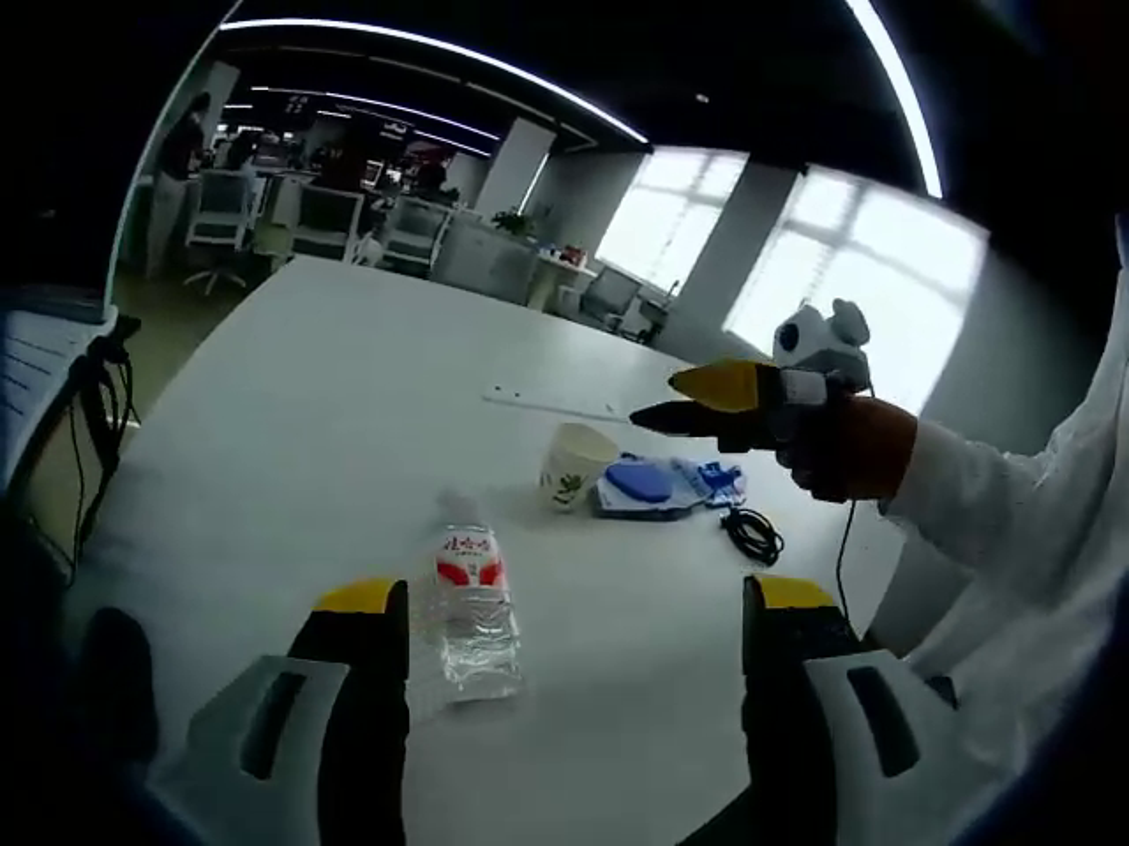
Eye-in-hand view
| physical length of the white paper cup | 0.097 meters |
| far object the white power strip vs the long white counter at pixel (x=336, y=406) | The white power strip |
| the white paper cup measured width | 0.057 meters |
